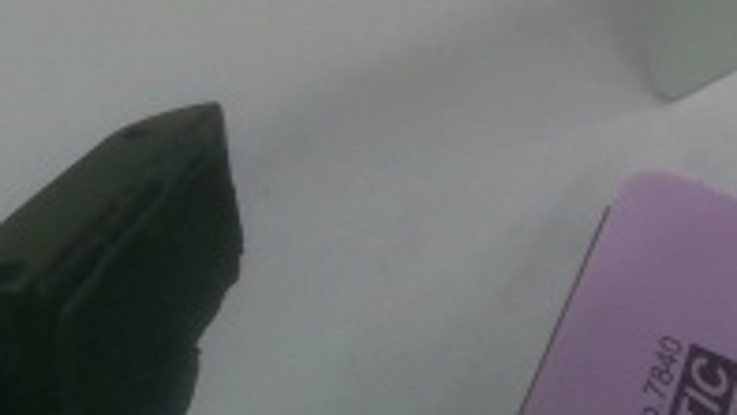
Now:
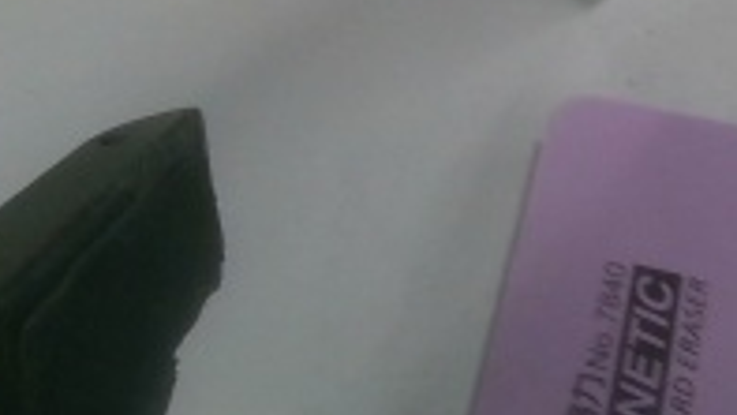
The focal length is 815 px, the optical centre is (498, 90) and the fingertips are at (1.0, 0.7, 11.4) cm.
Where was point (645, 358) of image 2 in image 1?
out of view
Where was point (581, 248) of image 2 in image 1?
[638, 313]
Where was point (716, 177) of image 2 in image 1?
out of view
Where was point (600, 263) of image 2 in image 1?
[655, 335]
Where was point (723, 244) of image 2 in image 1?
out of view
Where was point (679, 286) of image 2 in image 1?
[735, 373]
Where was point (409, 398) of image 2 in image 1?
out of view
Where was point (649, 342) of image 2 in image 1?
out of view
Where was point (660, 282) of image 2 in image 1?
[716, 366]
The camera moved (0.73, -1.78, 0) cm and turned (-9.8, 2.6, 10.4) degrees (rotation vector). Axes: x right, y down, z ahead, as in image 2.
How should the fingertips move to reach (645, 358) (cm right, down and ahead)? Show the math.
Same point in image 1: out of view, so can't triangulate
Depth ≈ 13.4 cm
Right of the camera = (x - centre x) * depth / focal length = (645 - 498) * 13.4 / 815 = 2.4 cm
Down from the camera = (y - centre y) * depth / focal length = (358 - 90) * 13.4 / 815 = 4.4 cm
Offset = (right, down, depth) - fingertips = (2.4, 4.4, 13.4) - (1.0, 0.7, 11.4) = (1.4, 3.7, 2.0) cm
Between the fingers? no
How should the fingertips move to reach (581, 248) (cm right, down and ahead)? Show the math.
Same point in image 1: (638, 313)
Lens distortion: small
Without the rotation = (638, 313) rotated by (9.8, -2.6, -10.4) degrees = (621, 144)
Parallax in y = 144 - 248 = -104 px
Pixels from centre = 144 - 90 = 54 px
Depth = (focal length * move down - pixels from centre * move ahead) / parallax = (815 * (-1.78) - 54 * 0) / (-104) = (-1450.7 - 0) / (-104) = -1450.7 / (-104) = 13.9 cm
Right of the camera = (x - centre x) * depth / focal length = (581 - 498) * 13.9 / 815 = 1.4 cm
Down from the camera = (y - centre y) * depth / focal length = (248 - 90) * 13.9 / 815 = 2.7 cm
Offset = (right, down, depth) - fingertips = (1.4, 2.7, 13.9) - (1.0, 0.7, 11.4) = (0.4, 2.0, 2.5) cm
Between the fingers? no
